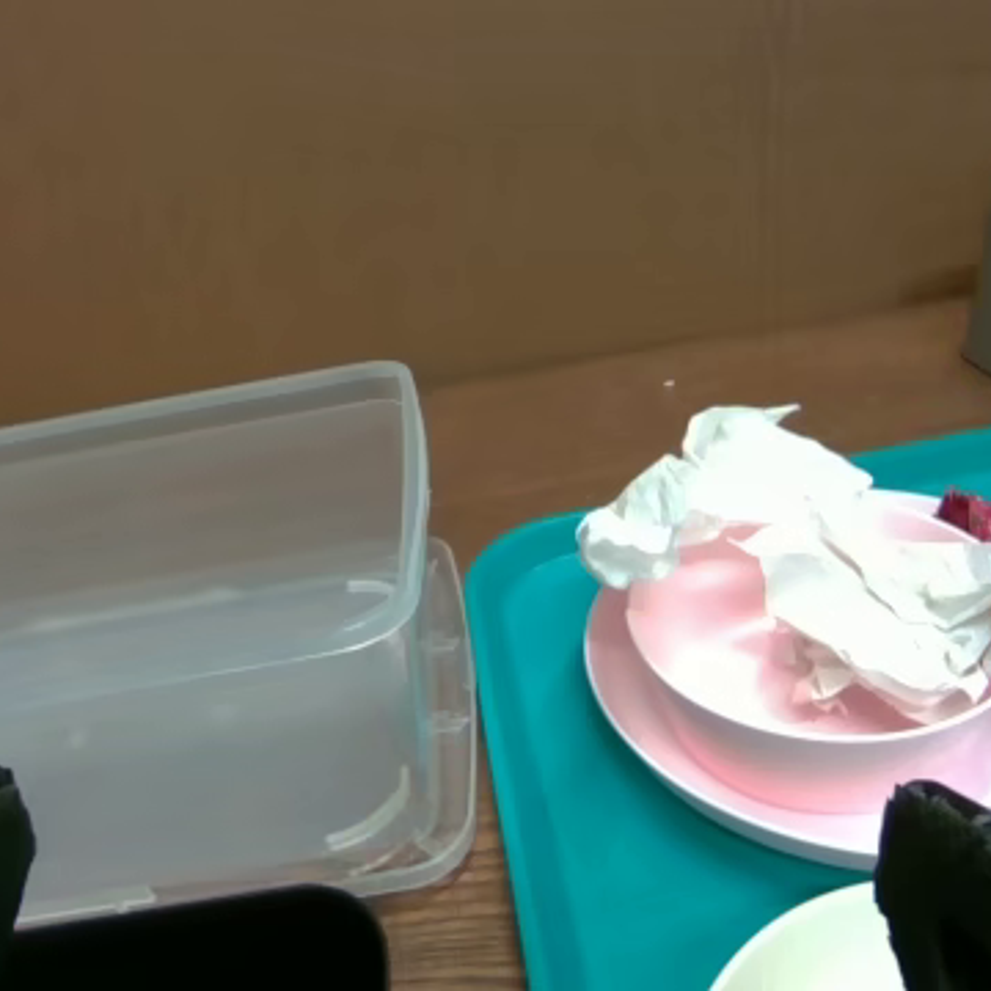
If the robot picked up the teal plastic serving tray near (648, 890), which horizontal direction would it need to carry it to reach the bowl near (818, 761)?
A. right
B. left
A. right
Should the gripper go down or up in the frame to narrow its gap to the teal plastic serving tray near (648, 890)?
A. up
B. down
B. down
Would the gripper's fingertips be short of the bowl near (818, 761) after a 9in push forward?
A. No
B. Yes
A. No
